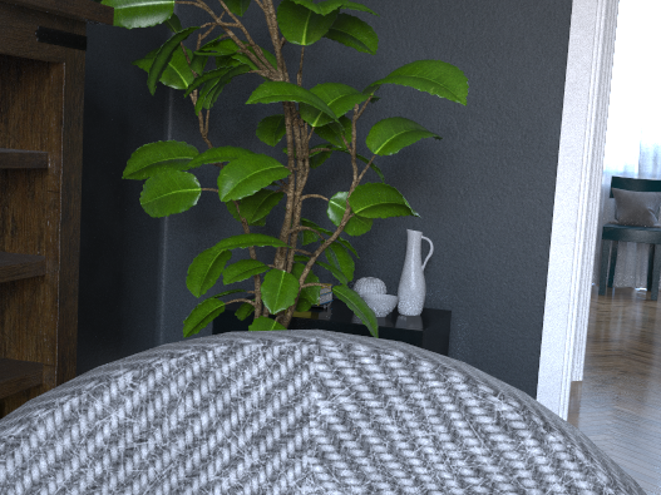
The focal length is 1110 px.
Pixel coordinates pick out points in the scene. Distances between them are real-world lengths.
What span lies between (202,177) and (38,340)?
1450 mm

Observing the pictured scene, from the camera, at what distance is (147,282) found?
12.8ft

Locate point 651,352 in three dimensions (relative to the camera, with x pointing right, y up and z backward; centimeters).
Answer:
(156, -51, -529)

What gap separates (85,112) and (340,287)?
3.80 ft

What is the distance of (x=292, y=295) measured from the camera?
8.53ft

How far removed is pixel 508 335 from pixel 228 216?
3.45ft

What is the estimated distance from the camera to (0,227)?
257 cm

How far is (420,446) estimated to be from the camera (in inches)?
23.1

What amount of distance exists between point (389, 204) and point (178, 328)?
164cm

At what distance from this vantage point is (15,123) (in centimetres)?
253

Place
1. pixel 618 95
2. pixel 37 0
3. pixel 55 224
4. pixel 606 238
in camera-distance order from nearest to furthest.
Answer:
pixel 37 0, pixel 55 224, pixel 606 238, pixel 618 95

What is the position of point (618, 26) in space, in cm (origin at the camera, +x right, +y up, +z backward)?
(204, 156, -783)

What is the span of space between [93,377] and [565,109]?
10.2 ft

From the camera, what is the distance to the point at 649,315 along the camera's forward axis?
6596 millimetres

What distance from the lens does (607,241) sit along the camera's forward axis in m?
7.38

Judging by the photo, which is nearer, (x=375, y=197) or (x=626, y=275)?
(x=375, y=197)

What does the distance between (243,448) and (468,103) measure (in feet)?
10.3

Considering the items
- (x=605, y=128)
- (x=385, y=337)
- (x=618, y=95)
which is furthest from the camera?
(x=618, y=95)

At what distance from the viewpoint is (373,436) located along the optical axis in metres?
0.59

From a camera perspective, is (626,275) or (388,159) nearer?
(388,159)

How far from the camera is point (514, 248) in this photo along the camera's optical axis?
363cm

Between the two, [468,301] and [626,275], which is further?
[626,275]

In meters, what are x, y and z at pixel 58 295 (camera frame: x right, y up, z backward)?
(-0.59, -0.11, -2.47)
